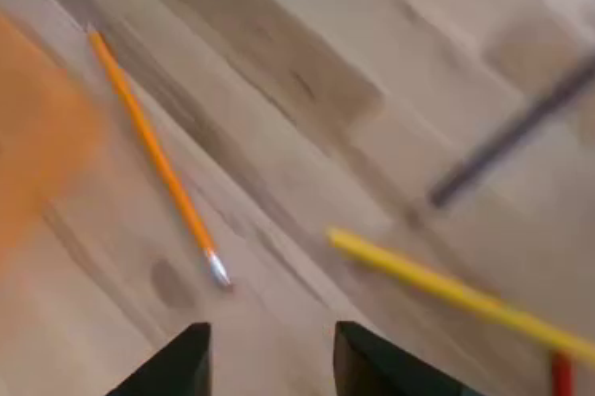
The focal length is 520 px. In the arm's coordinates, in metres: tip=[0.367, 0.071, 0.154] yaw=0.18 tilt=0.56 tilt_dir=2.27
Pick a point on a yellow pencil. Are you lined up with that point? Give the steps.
Yellow pencil: pixel (493, 312)
Where the gripper would land: (347, 329)
Gap right in the picture ~ 0.068 m
Gap up in the picture ~ 0.008 m
Picture right, in the arm's axes = (cos(yaw), sin(yaw)) = (cos(0.18), sin(0.18)) = (0.984, 0.179)
Picture up, in the arm's axes = (-sin(yaw), cos(yaw)) = (-0.179, 0.984)
Move = gap right * picture right + gap up * picture up = 0.068 * (0.984, 0.179) + 0.008 * (-0.179, 0.984) = (0.065, 0.020) m
Target = tip + move = (0.367, 0.071) + (0.065, 0.020) = (0.432, 0.091) m
Distance to move = sqrt(0.065**2 + 0.020**2) = 0.068 m
Lined up (within 0.02 m)? 0.068 >= 0.02, so no
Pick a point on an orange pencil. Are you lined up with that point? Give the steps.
Orange pencil: pixel (157, 157)
Where the gripper would land: (347, 329)
Gap right in the picture ~ -0.103 m
Gap up in the picture ~ 0.096 m
Picture right, in the arm's axes = (cos(yaw), sin(yaw)) = (cos(0.18), sin(0.18)) = (0.984, 0.179)
Picture up, in the arm's axes = (-sin(yaw), cos(yaw)) = (-0.179, 0.984)
Move = gap right * picture right + gap up * picture up = -0.103 * (0.984, 0.179) + 0.096 * (-0.179, 0.984) = (-0.119, 0.076) m
Target = tip + move = (0.367, 0.071) + (-0.119, 0.076) = (0.248, 0.147) m
Distance to move = sqrt((-0.119)**2 + 0.076**2) = 0.141 m
Lined up (within 0.02 m)? 0.141 >= 0.02, so no
